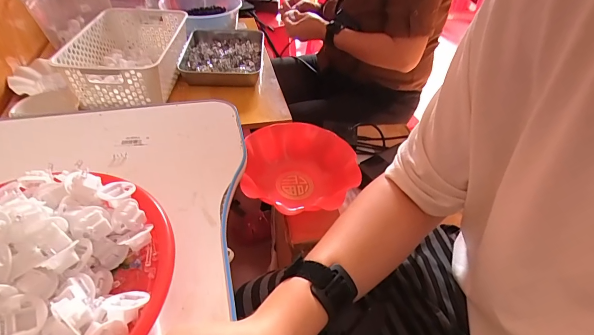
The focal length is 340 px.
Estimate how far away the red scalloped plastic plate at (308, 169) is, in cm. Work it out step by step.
Edge pixels: (240, 181), (361, 180)
Physical size ≈ 23.3 cm
Size in the image = √((361 − 240)² + (181 − 180)²) = 121 px
Distance from the camera = focal length × physical size ÷ size in the image = 340 × 23.3 ÷ 121 = 65.5 cm
